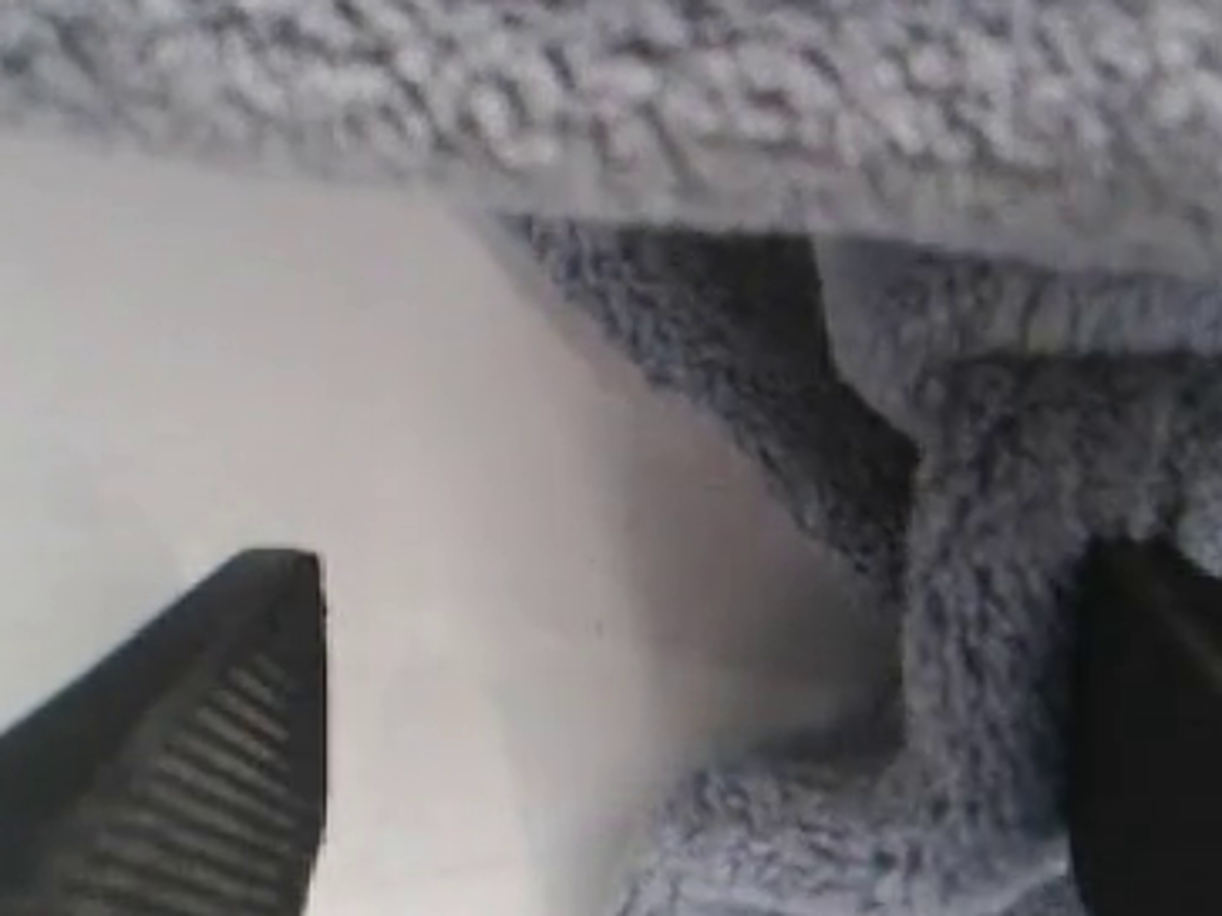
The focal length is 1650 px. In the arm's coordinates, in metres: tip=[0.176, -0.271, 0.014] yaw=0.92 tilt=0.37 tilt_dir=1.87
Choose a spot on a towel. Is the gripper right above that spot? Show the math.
Towel: pixel (1115, 45)
Spot straight below the gripper: (633, 623)
Gap right in the picture ≈ 0.006 m
Gap up in the picture ≈ 0.045 m
Picture right, in the arm's axes = (cos(yaw), sin(yaw)) = (cos(0.92), sin(0.92)) = (0.606, 0.796)
Picture up, in the arm's axes = (-sin(yaw), cos(yaw)) = (-0.796, 0.606)
Move = gap right × picture right + gap up × picture up = 0.006 × (0.606, 0.796) + 0.045 × (-0.796, 0.606) = (-0.032, 0.032) m
New position = tip + move = (0.176, -0.271) + (-0.032, 0.032) = (0.144, -0.239) m
Length of the move = √((-0.032)² + 0.032²) = 0.045 m
Lined up (within 0.02 m)? 0.045 ≥ 0.02, so no
